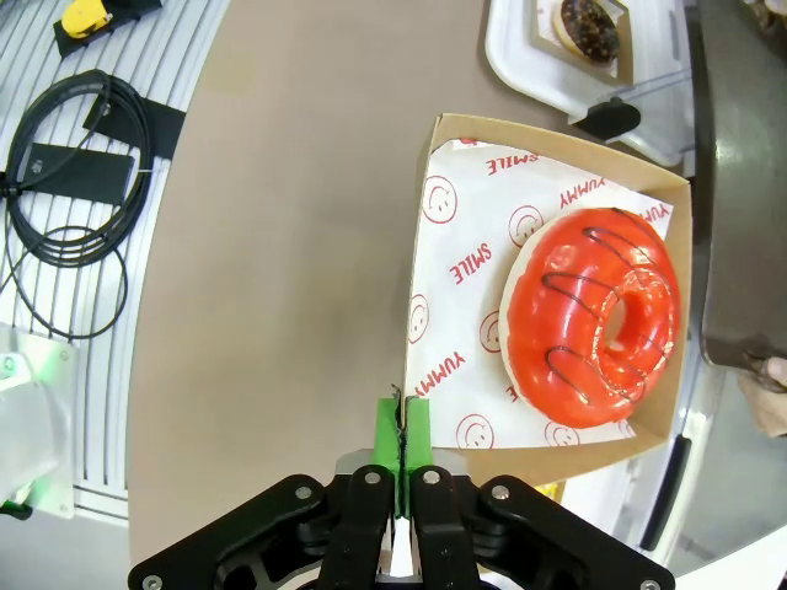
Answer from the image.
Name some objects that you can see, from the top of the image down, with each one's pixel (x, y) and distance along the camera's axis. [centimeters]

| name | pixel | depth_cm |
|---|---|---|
| chocolate donut | [584, 27] | 40.6 |
| white plastic tray | [659, 33] | 47.3 |
| cardboard box | [544, 36] | 40.2 |
| white printed paper | [481, 202] | 16.8 |
| red frosted donut | [589, 320] | 15.4 |

